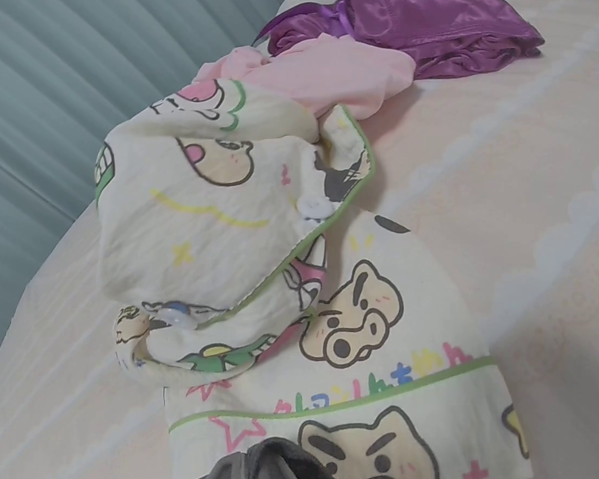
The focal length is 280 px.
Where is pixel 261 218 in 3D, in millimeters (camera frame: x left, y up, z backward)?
(13, 8, -101)

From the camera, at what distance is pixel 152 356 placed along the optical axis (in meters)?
0.108

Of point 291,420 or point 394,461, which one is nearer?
point 394,461

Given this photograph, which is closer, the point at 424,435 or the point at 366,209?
the point at 424,435

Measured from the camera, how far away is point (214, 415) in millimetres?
95

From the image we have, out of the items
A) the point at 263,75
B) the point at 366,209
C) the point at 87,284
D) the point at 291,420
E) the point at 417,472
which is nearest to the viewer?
the point at 417,472

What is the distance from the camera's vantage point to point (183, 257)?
3.37 inches

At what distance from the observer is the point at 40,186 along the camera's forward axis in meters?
1.079

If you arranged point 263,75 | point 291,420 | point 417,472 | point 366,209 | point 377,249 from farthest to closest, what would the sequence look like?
point 263,75
point 366,209
point 377,249
point 291,420
point 417,472

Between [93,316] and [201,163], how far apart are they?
277 millimetres

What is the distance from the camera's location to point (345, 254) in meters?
0.132

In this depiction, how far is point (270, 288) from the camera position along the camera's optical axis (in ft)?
0.322

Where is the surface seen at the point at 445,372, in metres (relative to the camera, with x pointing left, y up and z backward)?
(-0.050, -0.040, -0.083)

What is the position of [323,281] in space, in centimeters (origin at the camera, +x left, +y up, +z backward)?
(-1.1, -1.7, -11.9)

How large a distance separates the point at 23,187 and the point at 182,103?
5.275 feet

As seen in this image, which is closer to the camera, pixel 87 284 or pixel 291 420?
pixel 291 420

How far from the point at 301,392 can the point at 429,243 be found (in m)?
0.086

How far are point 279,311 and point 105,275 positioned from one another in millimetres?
64

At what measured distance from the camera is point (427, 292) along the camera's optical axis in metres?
0.105

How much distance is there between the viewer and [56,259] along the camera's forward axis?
72.5cm

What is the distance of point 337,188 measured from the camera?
0.137 metres

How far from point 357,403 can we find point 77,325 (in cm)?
35.1

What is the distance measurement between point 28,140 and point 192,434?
1612 mm
